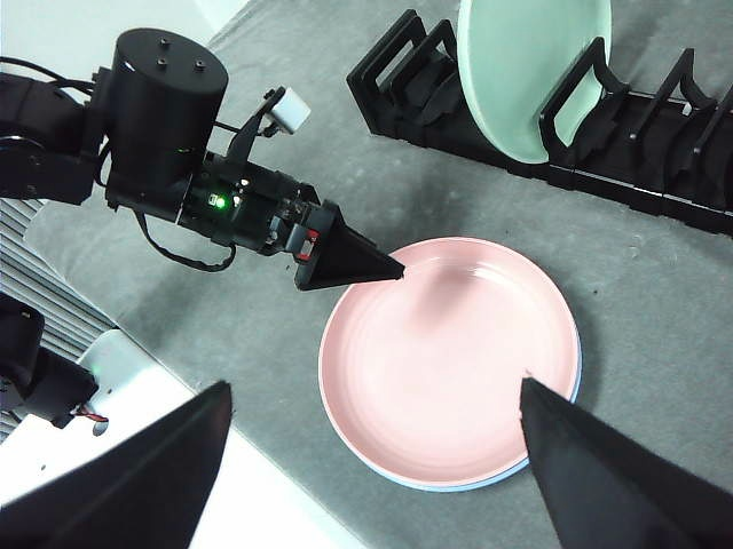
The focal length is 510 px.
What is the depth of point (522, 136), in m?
0.453
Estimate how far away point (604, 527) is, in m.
0.086
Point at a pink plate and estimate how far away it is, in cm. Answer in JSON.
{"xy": [428, 351], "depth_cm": 43.1}
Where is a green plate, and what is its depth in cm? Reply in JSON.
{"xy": [518, 45], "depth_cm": 43.3}
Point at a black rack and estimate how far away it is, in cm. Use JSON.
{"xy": [653, 153], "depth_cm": 42.6}
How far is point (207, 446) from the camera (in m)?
0.107
